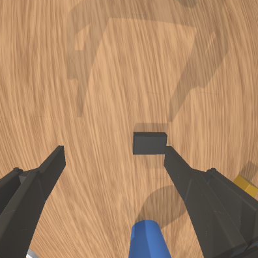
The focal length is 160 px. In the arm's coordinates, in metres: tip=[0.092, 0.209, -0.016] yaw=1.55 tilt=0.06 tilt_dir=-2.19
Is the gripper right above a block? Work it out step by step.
Block: at (149, 143)
Where the gripper would land: (116, 141)
Offset right in the picture ≈ 0.038 m
Offset up in the picture ≈ 0.003 m
Picture right, in the arm's axes = (cos(yaw), sin(yaw)) = (cos(1.55), sin(1.55)) = (0.021, 1.000)
Picture up, in the arm's axes = (-sin(yaw), cos(yaw)) = (-1.000, 0.021)
Move = offset right * picture right + offset up * picture up = 0.038 * (0.021, 1.000) + 0.003 * (-1.000, 0.021) = (-0.002, 0.038) m
Target = tip + move = (0.092, 0.209) + (-0.002, 0.038) = (0.090, 0.247) m
Length of the move = sqrt((-0.002)^2 + 0.038^2) = 0.038 m
Lined up (within 0.02 m)? 0.038 >= 0.02, so no
